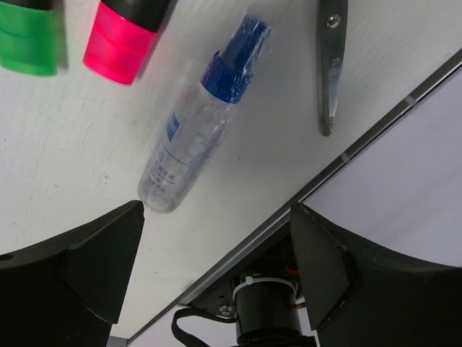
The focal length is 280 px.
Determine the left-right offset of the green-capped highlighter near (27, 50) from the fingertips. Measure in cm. 8.9 cm left
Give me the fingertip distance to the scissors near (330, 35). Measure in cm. 10.7 cm
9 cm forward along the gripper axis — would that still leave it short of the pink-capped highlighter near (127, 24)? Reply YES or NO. NO
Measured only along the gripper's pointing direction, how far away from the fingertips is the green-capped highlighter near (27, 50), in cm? 4.8 cm
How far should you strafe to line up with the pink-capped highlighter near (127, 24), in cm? 3.9 cm left
